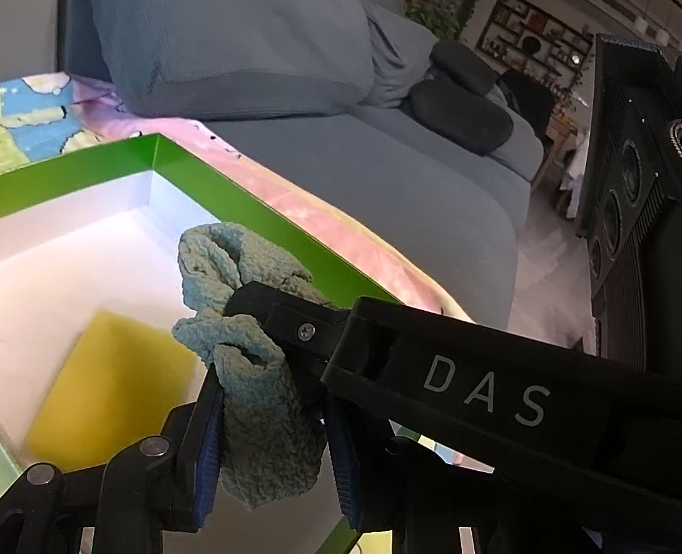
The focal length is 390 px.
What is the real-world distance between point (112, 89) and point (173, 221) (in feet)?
1.372

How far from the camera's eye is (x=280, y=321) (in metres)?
0.107

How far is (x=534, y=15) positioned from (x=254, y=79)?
460.5 centimetres

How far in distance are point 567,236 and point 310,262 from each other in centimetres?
330.0

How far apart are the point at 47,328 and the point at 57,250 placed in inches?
2.83

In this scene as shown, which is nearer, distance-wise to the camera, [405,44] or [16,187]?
[16,187]

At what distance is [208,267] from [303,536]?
147 mm

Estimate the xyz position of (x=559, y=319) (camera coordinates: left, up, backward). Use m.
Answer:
(-1.159, -0.217, -1.787)

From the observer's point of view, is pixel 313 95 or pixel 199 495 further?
pixel 313 95

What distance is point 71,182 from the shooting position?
0.711 feet

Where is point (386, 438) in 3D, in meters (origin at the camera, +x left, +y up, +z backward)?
(-0.012, -0.037, -0.084)

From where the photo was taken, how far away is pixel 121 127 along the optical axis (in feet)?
1.457

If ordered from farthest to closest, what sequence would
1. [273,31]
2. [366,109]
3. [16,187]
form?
[366,109] > [273,31] > [16,187]

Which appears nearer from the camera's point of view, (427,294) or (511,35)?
(427,294)

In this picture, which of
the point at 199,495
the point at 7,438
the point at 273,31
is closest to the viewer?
the point at 199,495

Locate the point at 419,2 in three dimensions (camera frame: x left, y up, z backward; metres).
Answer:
(-0.491, 1.463, -1.676)

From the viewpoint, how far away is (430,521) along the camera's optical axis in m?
0.058

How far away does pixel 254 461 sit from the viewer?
0.100 meters

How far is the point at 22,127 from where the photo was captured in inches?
13.07

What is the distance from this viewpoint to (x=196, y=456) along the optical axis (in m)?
0.071

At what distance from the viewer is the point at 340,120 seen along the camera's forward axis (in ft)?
2.741

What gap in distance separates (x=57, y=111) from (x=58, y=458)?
511 millimetres

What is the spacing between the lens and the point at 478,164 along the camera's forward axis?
112.1 centimetres
